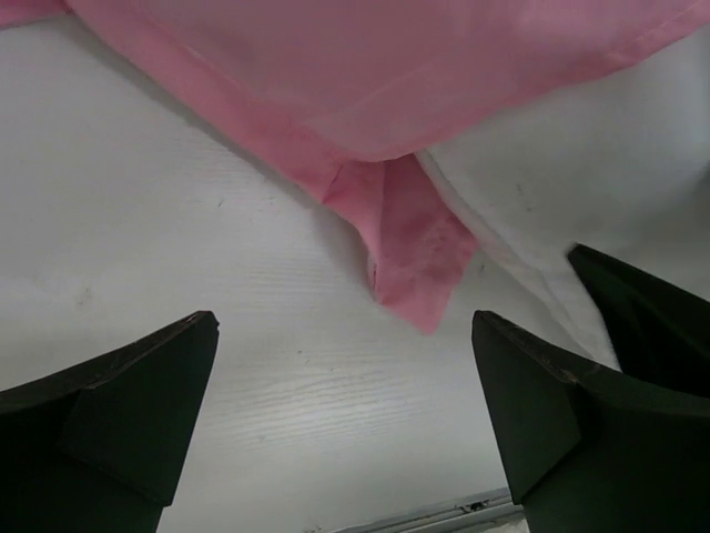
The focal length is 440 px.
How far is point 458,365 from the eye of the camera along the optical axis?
1.051 feet

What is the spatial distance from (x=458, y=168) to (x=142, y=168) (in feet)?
0.567

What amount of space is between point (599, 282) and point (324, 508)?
0.219 meters

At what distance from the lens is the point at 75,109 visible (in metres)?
0.213

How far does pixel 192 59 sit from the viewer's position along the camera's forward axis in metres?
0.231

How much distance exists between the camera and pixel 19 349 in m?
0.209

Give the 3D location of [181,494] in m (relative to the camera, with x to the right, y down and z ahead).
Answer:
(-0.101, 0.126, 0.244)

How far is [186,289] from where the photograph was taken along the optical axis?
239mm

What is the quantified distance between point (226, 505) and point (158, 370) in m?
0.187

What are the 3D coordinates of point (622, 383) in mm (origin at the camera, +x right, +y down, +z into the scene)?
(51, 21, 82)

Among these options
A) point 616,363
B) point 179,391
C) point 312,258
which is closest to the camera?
point 179,391

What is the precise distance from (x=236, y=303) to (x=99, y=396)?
0.167m

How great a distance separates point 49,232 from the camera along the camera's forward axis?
0.212 meters

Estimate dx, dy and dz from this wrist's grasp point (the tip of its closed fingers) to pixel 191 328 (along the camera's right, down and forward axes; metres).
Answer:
(-0.045, 0.001, -0.018)

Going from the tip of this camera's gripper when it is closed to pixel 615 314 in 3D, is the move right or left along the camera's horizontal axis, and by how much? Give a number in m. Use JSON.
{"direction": "right", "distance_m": 0.111}

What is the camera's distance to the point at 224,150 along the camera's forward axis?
24.3 centimetres

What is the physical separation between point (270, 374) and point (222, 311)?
0.048 metres

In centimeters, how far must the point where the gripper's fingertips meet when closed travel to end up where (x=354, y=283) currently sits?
13.2

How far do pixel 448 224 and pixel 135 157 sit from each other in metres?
0.197

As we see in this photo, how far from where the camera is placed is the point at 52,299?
0.214 meters

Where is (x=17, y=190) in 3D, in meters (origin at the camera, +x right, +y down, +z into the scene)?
(-0.163, -0.039, 0.205)

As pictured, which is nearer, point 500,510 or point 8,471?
point 8,471

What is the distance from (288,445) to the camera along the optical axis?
0.269 metres

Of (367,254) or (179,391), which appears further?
(367,254)

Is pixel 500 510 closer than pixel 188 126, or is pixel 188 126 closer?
pixel 188 126

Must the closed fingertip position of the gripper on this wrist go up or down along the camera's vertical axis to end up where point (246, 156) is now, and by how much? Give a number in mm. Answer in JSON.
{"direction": "up", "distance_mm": 83}

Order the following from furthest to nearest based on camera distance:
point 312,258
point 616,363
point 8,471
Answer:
point 312,258 → point 616,363 → point 8,471
